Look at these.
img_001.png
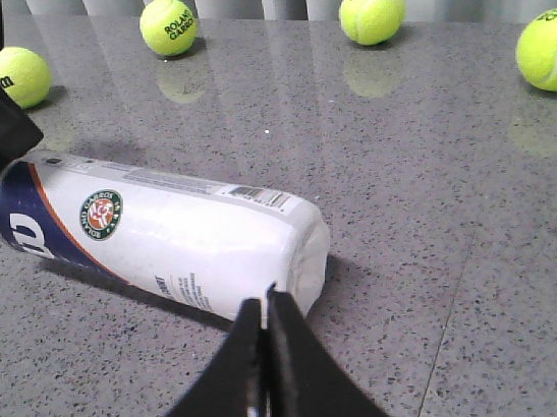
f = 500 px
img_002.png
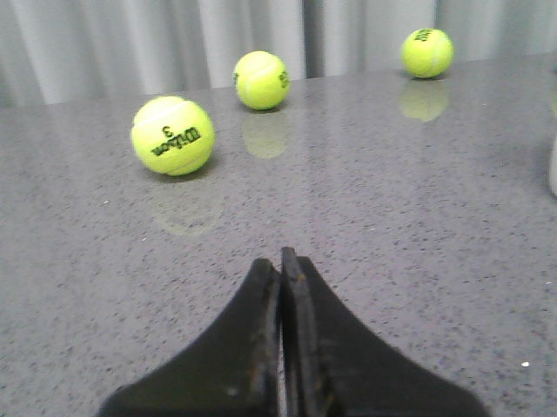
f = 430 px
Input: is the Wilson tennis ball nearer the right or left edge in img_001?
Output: left
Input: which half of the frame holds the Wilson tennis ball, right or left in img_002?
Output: right
